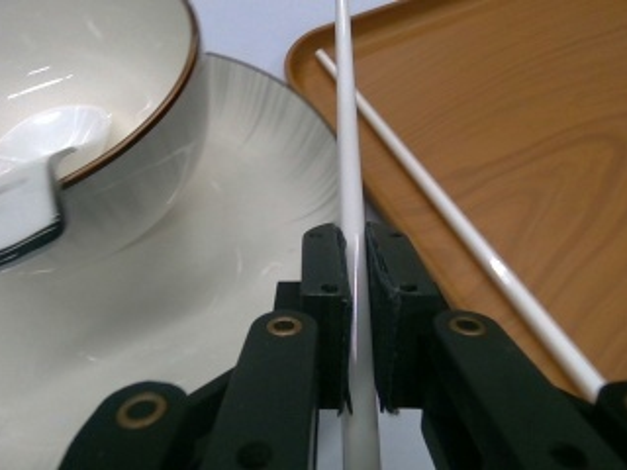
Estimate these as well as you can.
Estimate how far from the lens the spoon at 8,210 is. Give it in m. 0.071
I'd like to know how much farther the point at 179,324 is than the point at 394,339 from where the camera is. Give it in m. 0.067
What distance separates the point at 283,239 from the spoon at 8,210? Give it in m. 0.097
With the point at 161,106 as zero, what's the depth of the point at 283,239? Give it in m. 0.056
